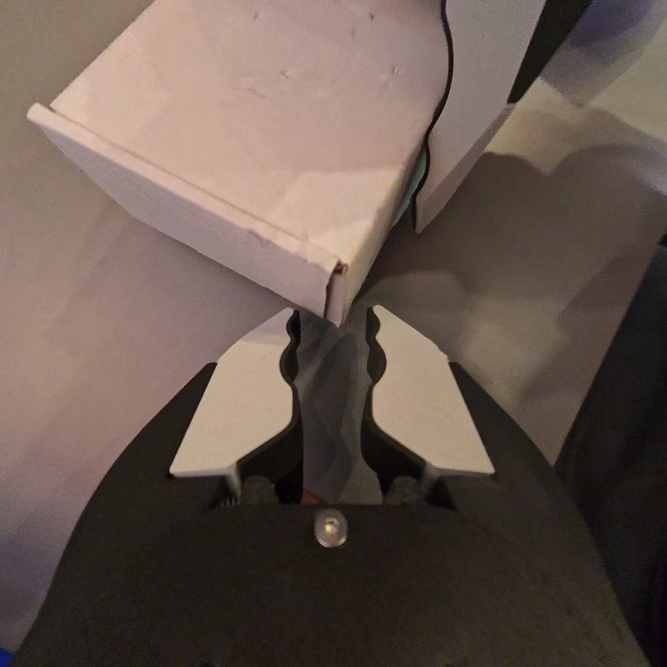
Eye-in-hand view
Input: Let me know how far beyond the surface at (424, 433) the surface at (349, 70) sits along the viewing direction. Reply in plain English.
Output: Close to 0.027 meters.
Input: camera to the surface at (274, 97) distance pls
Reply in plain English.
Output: 0.093 meters.
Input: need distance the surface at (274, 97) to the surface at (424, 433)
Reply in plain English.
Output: About 0.114 meters, straight-line.
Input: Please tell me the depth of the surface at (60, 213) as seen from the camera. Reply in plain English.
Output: Around 0.146 meters.
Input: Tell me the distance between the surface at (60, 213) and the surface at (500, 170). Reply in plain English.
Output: Close to 0.253 meters.
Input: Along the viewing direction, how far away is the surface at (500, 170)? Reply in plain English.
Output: Roughly 0.177 meters.
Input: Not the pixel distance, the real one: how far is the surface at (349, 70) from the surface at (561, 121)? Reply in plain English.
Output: About 0.176 meters.
